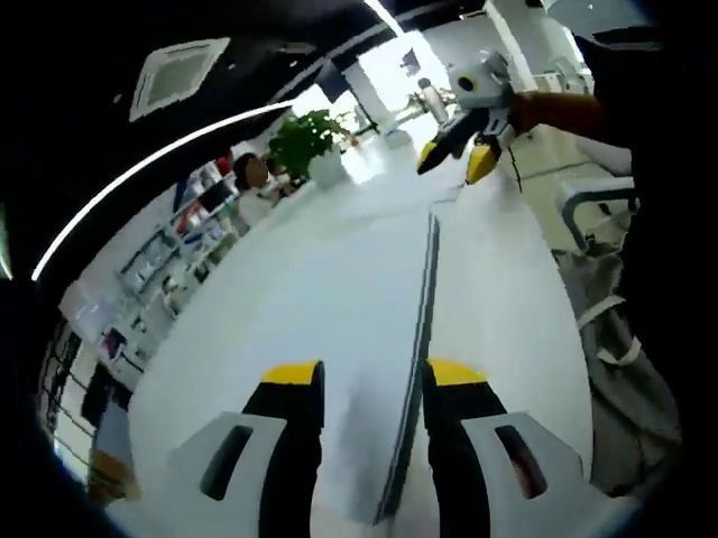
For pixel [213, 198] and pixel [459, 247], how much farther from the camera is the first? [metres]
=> That's about 2.941 m.
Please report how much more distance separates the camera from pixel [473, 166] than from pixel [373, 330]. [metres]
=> Around 0.035 m deeper.
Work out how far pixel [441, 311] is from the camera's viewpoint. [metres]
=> Somewhere near 0.176 m.
